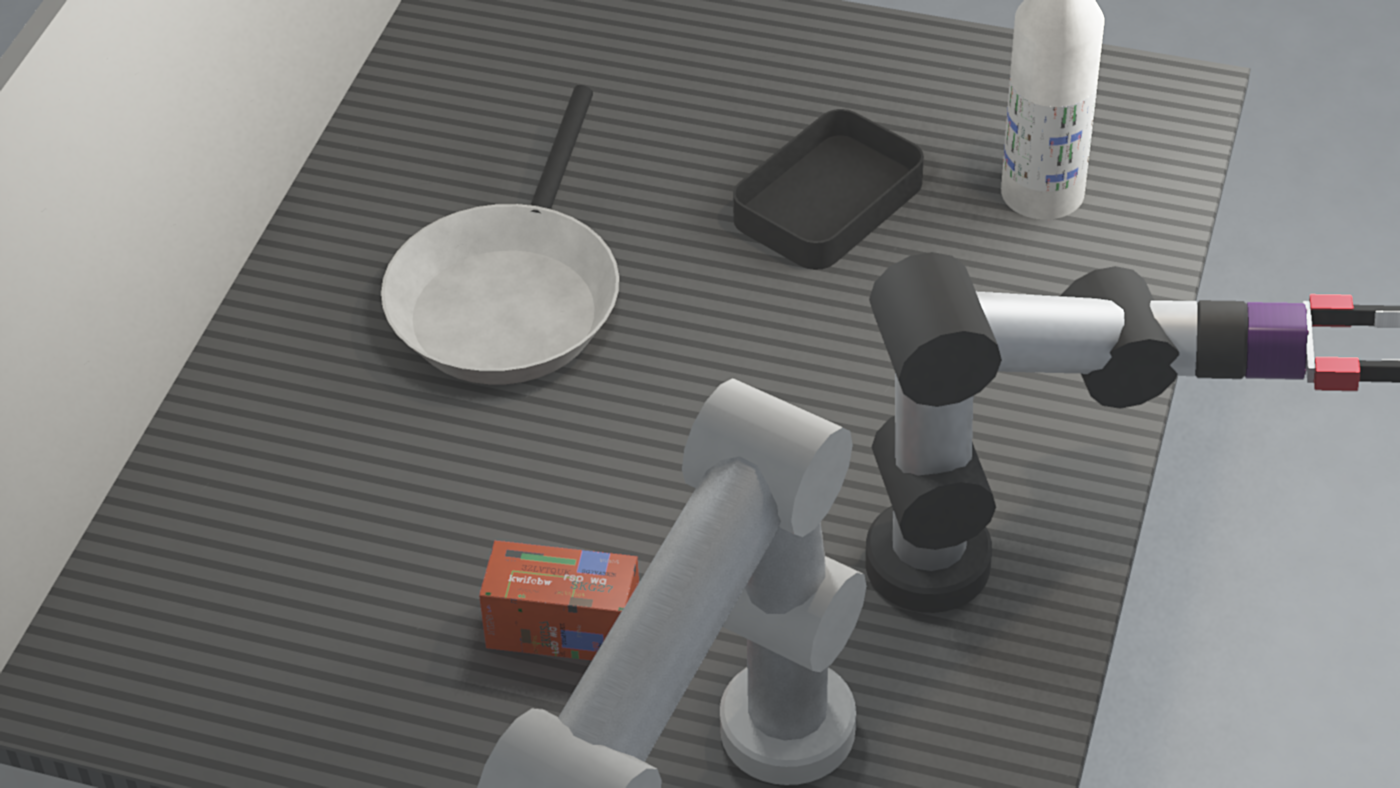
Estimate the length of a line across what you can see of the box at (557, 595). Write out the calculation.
Actual span ≈ 9.9 cm
Edges: (551, 655), (563, 548)
Span in the image = sqrt((563 - 551)^2 + (655 - 548)^2) = 108 px
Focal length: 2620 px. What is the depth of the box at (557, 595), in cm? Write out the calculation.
Distance from the camera = focal length * actual span / span in the image = 2620 * 9.9 / 108 = 240.2 cm
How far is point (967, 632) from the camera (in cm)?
238.8
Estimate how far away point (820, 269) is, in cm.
271.6
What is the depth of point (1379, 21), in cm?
410.5
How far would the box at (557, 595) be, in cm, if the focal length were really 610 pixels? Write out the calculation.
Distance from the camera = focal length * actual span / span in the image = 610 * 9.9 / 108 = 55.9 cm
